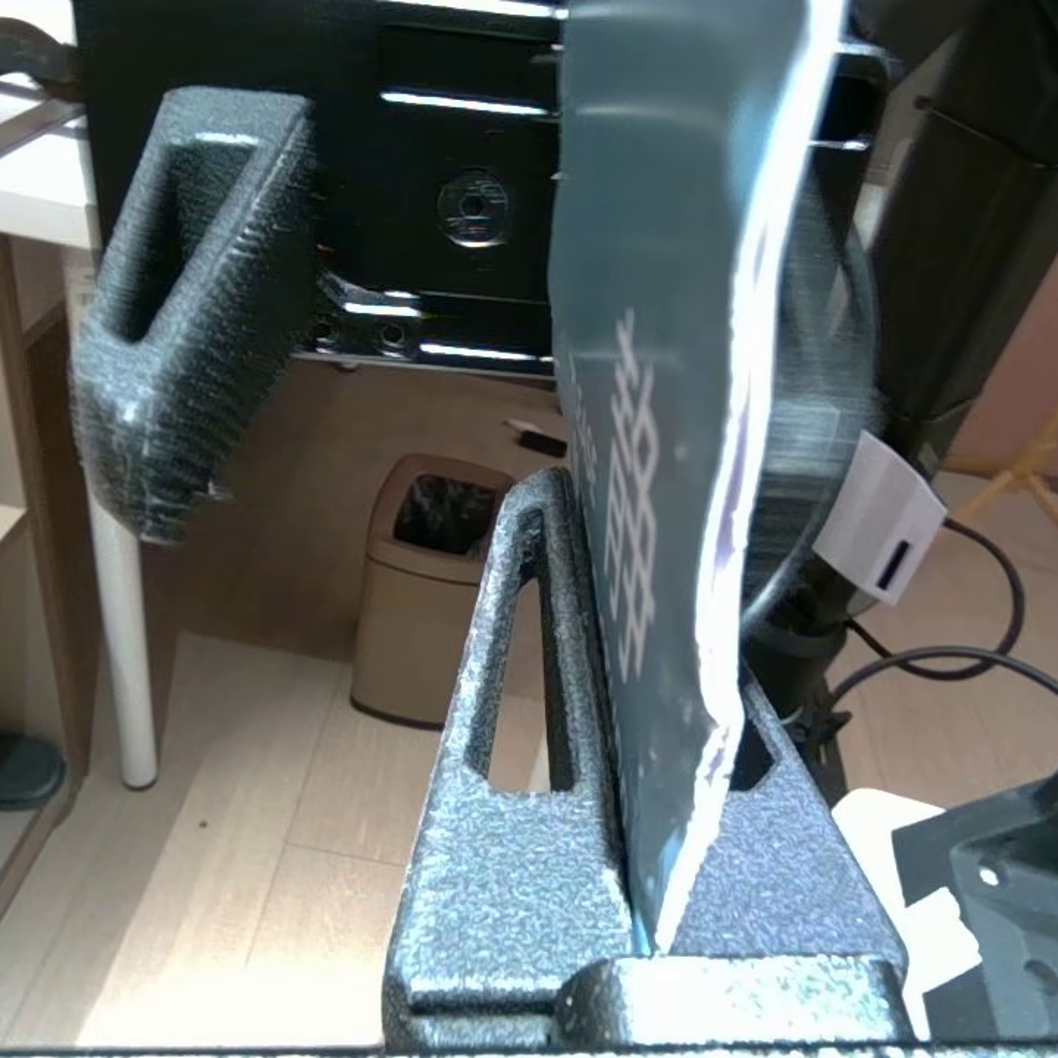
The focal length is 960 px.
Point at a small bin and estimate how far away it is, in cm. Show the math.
Pixel: (443, 494)
Opposite edges: (378, 717), (453, 460)
Size in pixels = √((453 − 378)² + (717 − 460)²) = 268 px
Actual size ≈ 34.3 cm
Distance = focal length × actual size ÷ size in pixels = 960 × 34.3 ÷ 268 = 122.9 cm
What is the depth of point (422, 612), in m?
1.11
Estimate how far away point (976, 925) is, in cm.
22.1
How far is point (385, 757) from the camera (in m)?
1.21
